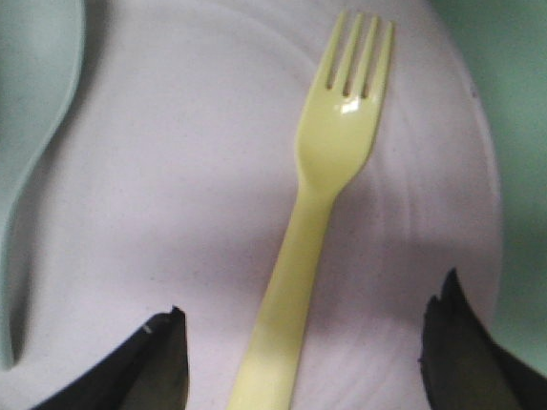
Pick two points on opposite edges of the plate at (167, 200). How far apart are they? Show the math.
Physical size ≈ 15.6 cm
Edges: (39, 226), (499, 226)
Size in the image = 499 − 39 = 460 px
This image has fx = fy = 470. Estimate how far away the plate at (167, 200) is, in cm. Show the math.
Distance = focal length × physical size / size in the image = 470 × 15.6 / 460 = 15.9 cm
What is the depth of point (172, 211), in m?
0.171
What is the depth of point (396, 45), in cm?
15.2
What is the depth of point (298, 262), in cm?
16.6
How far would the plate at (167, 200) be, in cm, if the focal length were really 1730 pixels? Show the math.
Distance = focal length × physical size / size in the image = 1730 × 15.6 / 460 = 58.7 cm
